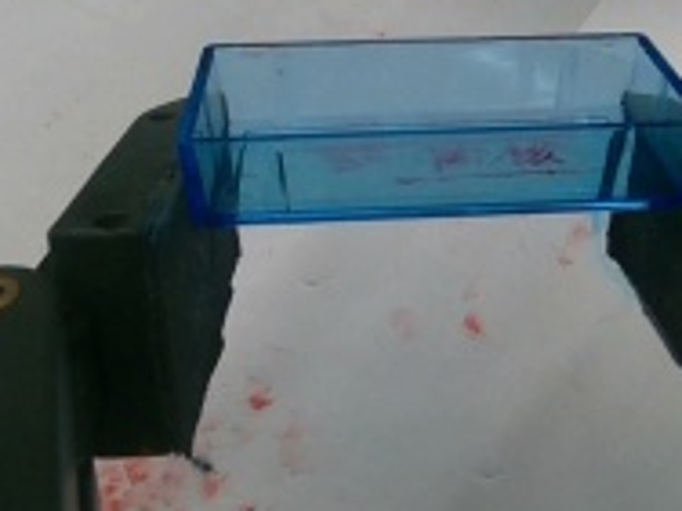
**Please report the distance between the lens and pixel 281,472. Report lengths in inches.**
6.0 in.

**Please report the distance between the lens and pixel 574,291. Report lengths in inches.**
6.2 in.

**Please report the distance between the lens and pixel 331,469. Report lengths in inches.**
6.0 in.

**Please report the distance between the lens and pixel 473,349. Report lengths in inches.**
6.2 in.

